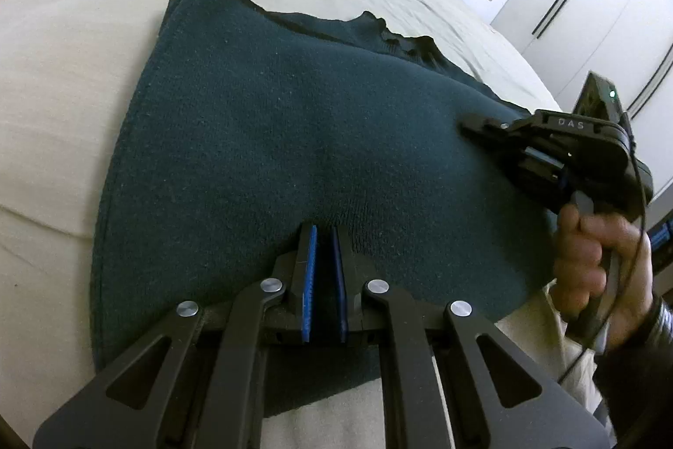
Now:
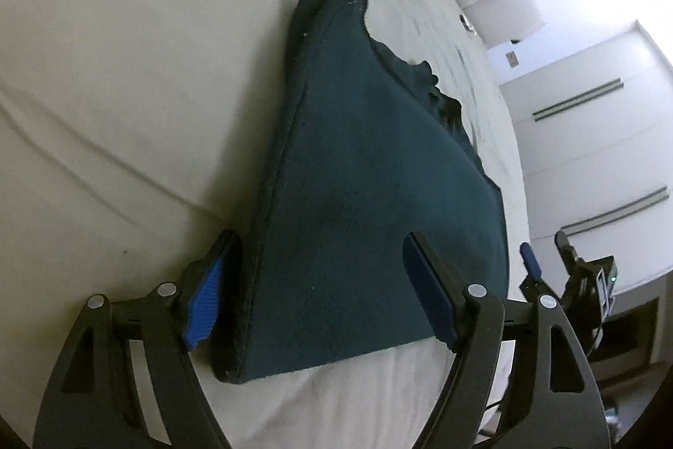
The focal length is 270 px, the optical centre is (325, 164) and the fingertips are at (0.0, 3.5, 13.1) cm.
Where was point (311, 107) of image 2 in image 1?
[159, 98]
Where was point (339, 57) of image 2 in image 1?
[206, 37]
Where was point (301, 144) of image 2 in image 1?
[142, 138]
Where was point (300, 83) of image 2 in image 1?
[143, 80]
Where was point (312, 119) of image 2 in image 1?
[160, 109]
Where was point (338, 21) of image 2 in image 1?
[198, 7]
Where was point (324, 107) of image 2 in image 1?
[182, 93]
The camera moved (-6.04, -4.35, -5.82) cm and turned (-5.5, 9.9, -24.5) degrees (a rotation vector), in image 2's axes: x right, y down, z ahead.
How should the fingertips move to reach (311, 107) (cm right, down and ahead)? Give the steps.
Match in image 1: (159, 98)
Lens distortion: too large to triangulate
Estimated depth ≈ 14.8 cm
Right of the camera = (x − centre x) × depth ÷ focal length = (311 − 325) × 14.8 ÷ 270 = -0.8 cm
Down from the camera = (y − centre y) × depth ÷ focal length = (107 − 164) × 14.8 ÷ 270 = -3.1 cm
Offset = (right, down, depth) − fingertips = (-0.8, -3.1, 14.8) − (0.0, 3.5, 13.1) = (-0.8, -6.6, 1.7) cm
Between the fingers? no
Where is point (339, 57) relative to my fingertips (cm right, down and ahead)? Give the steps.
Match in image 1: (206, 37)
Lens distortion: too large to triangulate
Estimated depth ≈ 18.0 cm
Right of the camera ≈ 1.0 cm
Down from the camera ≈ -7.6 cm
Offset = (right, down, depth) − fingertips = (1.0, -7.6, 18.0) − (0.0, 3.5, 13.1) = (1.0, -11.1, 4.9) cm
Between the fingers? no
